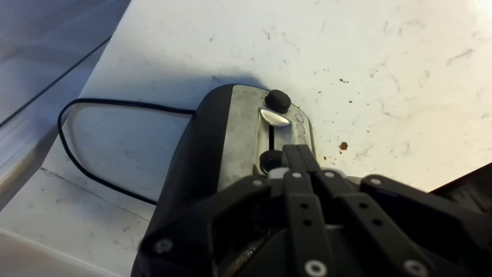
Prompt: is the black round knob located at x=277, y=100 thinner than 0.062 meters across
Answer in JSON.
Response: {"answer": true}

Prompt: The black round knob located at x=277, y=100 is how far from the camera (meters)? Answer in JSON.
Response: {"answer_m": 0.301}

